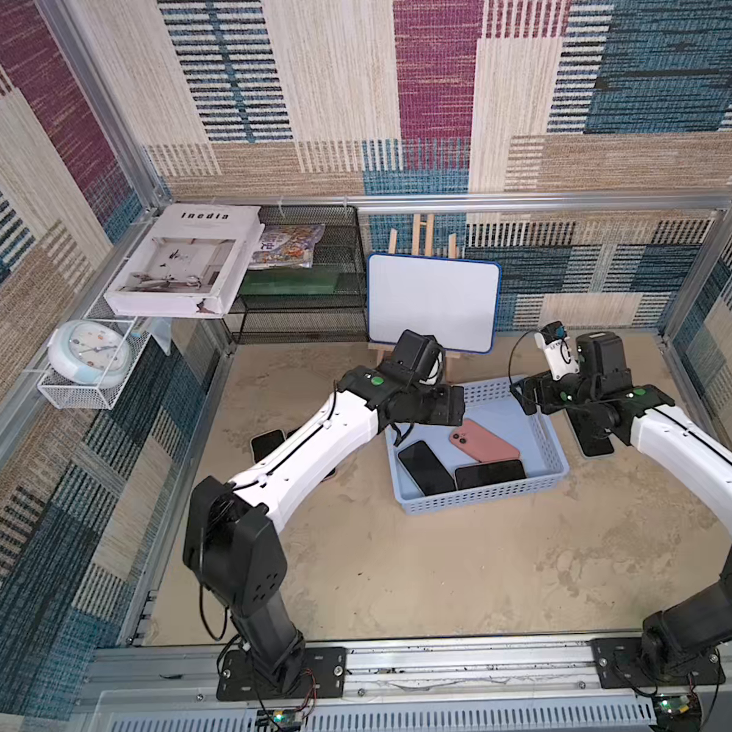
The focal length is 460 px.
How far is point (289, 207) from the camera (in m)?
0.939
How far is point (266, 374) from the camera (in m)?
1.152
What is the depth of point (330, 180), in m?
0.932
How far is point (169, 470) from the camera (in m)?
1.004
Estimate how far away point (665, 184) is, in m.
0.956
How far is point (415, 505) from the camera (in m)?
0.883
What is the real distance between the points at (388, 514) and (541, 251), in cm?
68.4
